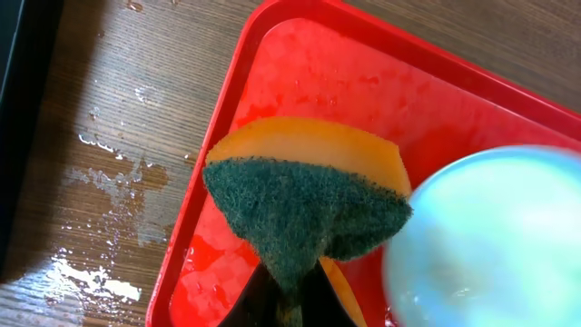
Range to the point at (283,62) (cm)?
22.0 cm.
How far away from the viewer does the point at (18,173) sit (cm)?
19.5 cm.
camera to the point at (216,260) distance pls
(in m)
0.228 m.
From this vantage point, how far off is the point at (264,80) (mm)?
219 mm.
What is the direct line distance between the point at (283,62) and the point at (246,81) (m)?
0.031 m.
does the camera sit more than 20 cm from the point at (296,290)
No.
